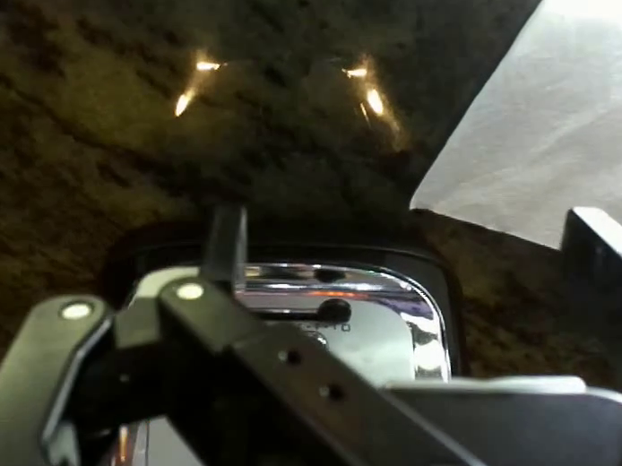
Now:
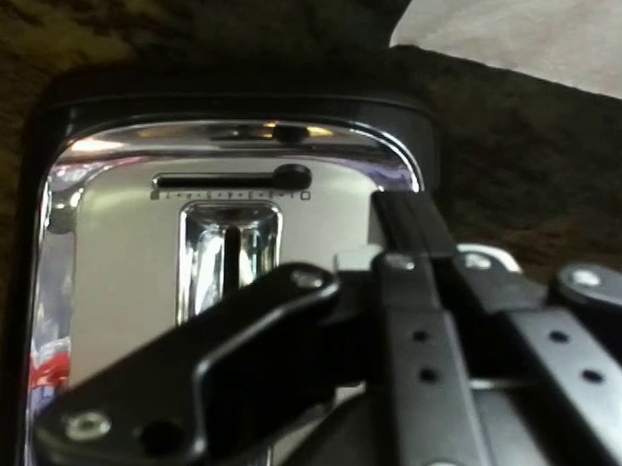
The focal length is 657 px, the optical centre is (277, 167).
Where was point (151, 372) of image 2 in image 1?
on the gripper
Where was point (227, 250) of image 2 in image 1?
hidden
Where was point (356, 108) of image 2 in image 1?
[382, 257]
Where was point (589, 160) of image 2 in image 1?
[577, 322]
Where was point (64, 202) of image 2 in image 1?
hidden
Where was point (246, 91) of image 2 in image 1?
[294, 242]
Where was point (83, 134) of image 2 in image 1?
[159, 274]
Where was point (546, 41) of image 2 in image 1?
[532, 209]
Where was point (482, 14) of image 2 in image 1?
[481, 185]
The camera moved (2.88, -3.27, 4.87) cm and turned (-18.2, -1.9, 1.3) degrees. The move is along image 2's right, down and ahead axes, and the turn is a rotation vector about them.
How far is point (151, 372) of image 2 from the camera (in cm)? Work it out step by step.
Match in image 1: it moves with the camera, so can't triangulate
Depth: about 9.6 cm
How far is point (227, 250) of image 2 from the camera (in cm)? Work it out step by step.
Match in image 1: hidden, so can't triangulate
Depth: about 22.9 cm
